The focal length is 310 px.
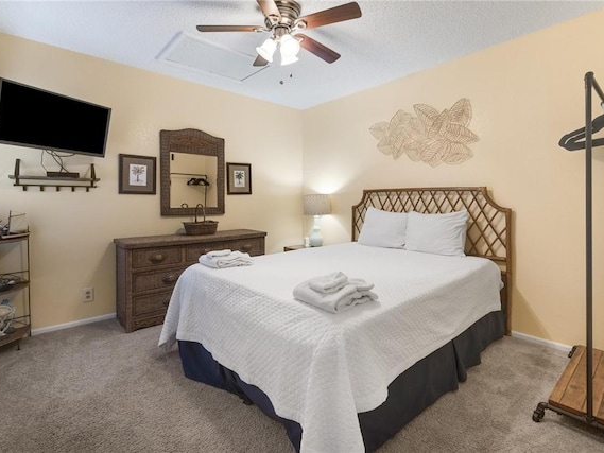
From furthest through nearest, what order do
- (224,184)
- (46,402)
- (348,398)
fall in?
(224,184) → (46,402) → (348,398)

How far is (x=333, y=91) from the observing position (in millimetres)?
3847

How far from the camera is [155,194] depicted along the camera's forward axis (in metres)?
3.38

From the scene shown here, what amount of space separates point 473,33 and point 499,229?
1627mm

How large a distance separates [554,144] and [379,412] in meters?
2.37

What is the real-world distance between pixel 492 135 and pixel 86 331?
13.1ft

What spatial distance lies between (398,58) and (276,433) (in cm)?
312

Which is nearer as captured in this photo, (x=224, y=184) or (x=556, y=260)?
(x=556, y=260)

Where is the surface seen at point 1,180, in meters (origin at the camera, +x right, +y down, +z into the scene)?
(-2.43, -0.37, 2.57)

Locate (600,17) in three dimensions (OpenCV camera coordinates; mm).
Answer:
(2101, -1473, 2170)

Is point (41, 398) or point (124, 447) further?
point (41, 398)

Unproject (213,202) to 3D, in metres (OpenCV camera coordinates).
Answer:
(-1.06, -0.29, 3.77)

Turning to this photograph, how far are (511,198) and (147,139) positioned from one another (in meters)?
3.53

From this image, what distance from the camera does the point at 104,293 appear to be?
311cm

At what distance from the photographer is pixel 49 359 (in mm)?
2323

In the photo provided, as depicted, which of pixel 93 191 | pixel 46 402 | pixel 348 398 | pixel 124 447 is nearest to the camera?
pixel 348 398

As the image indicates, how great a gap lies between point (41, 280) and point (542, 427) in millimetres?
3750

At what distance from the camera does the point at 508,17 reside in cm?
227

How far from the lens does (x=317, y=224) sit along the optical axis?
4196 millimetres

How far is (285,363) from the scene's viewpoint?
1321mm

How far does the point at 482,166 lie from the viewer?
2.80 meters

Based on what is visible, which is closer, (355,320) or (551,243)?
(355,320)

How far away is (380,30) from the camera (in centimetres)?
244
